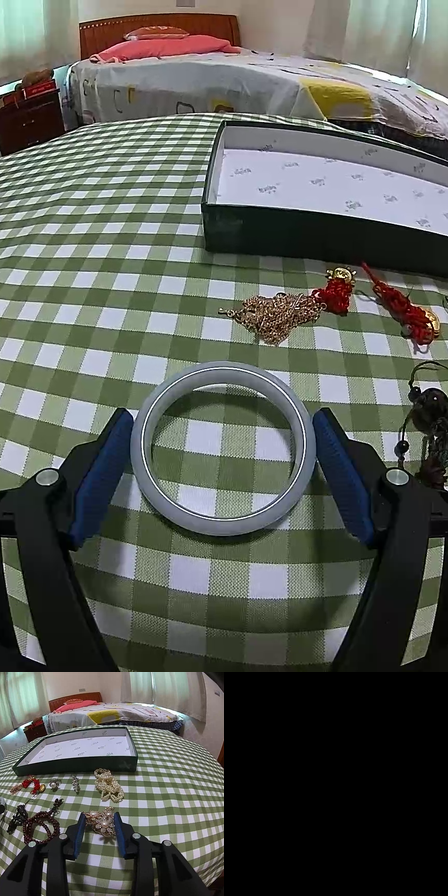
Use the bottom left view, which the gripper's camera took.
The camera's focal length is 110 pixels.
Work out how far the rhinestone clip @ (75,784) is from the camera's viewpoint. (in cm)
17.9
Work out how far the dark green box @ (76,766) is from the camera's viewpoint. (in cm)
20.0
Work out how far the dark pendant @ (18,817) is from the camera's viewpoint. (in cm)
12.3
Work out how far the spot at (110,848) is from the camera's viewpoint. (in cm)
10.8
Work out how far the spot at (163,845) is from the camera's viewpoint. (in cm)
6.3
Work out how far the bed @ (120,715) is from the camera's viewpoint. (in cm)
61.0
